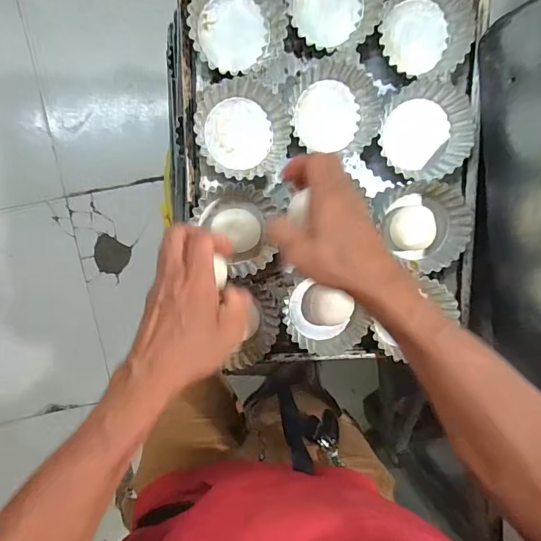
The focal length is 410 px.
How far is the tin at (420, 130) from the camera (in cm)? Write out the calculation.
Edge pixels: (426, 80), (426, 180)
Physical size ≈ 11.1 cm
Size in pixels = 180 − 80 = 100 px
Depth = focal length × physical size / size in pixels = 410 × 11.1 / 100 = 45.5 cm
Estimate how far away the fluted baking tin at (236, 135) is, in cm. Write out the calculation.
Edge pixels: (241, 77), (241, 180)
Physical size ≈ 11.0 cm
Size in pixels = 180 − 77 = 103 px
Depth = focal length × physical size / size in pixels = 410 × 11.0 / 103 = 43.8 cm
